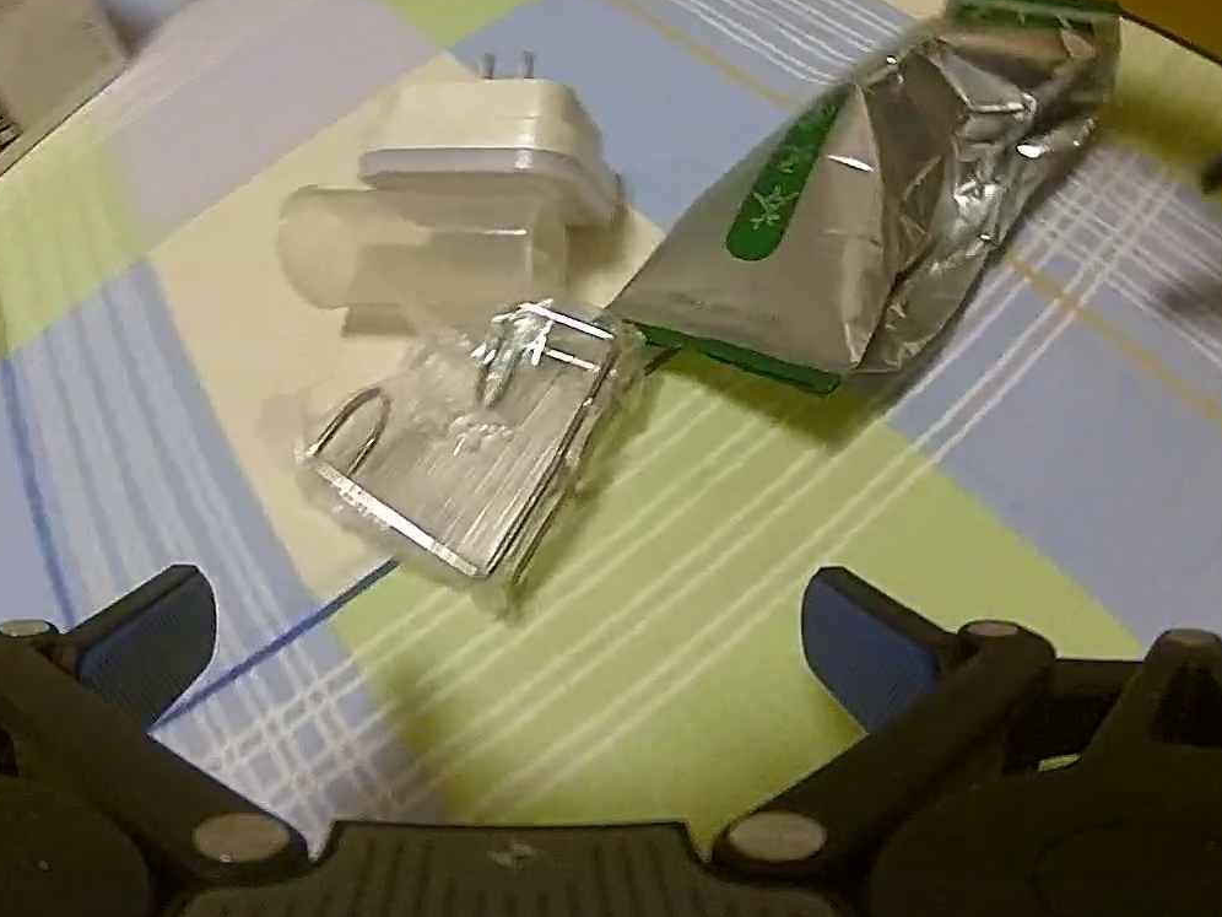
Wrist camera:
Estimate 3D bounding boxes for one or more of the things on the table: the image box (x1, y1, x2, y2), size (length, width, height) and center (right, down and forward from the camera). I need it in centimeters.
clear plastic-wrapped metal item: [302, 302, 647, 589], [7.3, 6.4, 3.0], [-3.5, -0.6, 23.3] cm
translucent plastic cup: [277, 187, 567, 313], [7.8, 2.3, 4.5], [-5.1, -5.0, 25.0] cm

